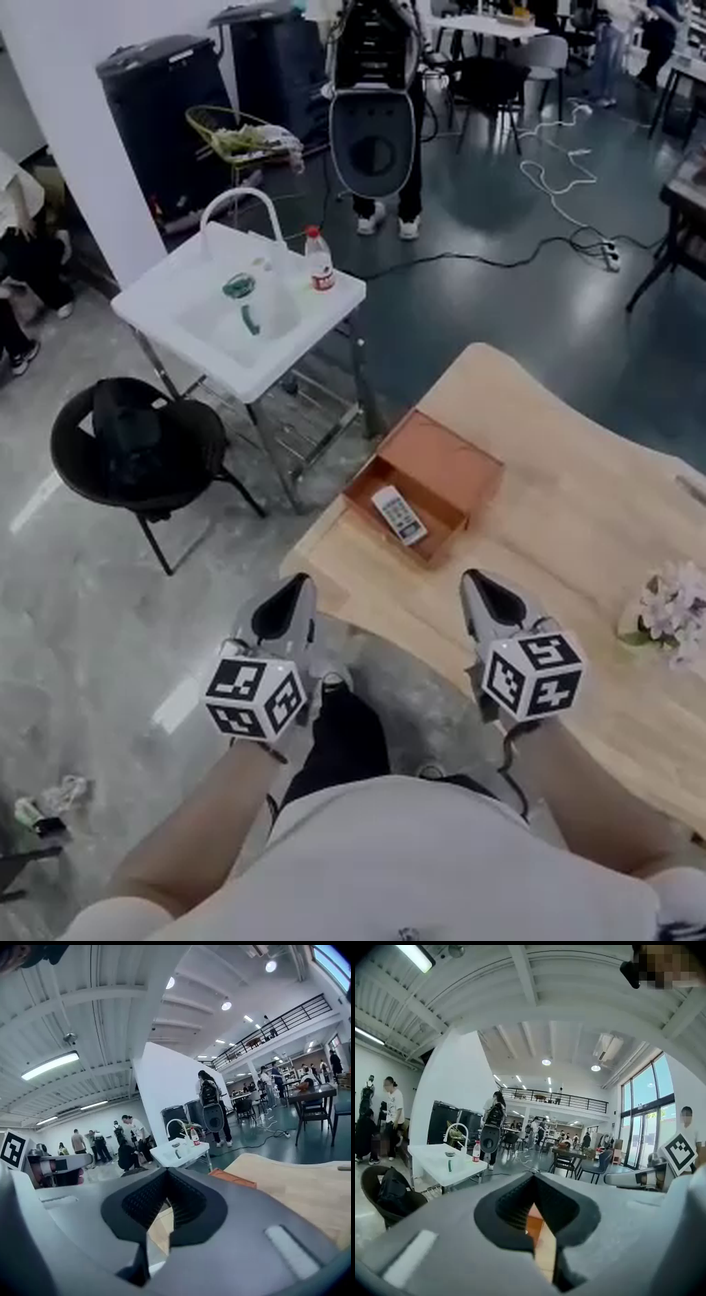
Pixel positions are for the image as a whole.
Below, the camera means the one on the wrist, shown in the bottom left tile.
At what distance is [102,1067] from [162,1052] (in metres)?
1.954

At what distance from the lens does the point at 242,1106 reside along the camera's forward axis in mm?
2272

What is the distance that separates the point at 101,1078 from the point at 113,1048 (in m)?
1.418

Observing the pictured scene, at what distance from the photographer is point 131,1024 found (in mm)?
1239

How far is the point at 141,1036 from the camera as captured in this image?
1.453 meters

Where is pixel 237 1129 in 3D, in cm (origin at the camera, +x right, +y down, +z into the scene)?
(155.1, 23.6, 239.3)

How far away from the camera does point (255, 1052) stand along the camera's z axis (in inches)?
148.41

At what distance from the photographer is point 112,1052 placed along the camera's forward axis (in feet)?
5.870

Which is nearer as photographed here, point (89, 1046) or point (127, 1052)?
point (89, 1046)

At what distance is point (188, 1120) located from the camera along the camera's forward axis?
3.015 metres

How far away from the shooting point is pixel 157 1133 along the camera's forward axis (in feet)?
7.326

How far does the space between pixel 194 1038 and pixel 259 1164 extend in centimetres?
817.3

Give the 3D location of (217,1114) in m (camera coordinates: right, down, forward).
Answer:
(0.689, -0.093, 1.634)

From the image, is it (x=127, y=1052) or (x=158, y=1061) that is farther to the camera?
(x=158, y=1061)

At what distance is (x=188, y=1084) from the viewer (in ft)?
10.663

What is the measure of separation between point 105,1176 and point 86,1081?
2938mm

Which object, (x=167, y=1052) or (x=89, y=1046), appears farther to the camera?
(x=167, y=1052)
